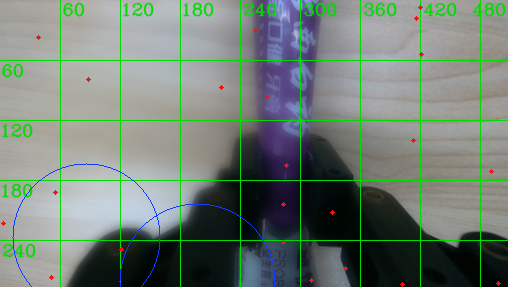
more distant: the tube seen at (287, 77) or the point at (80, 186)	The point at (80, 186).
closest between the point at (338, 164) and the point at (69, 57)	The point at (338, 164).
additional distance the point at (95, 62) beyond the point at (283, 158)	51 millimetres.
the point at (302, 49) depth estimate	77 millimetres.
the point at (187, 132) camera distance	133 millimetres.
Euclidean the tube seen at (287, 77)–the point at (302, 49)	9 millimetres.
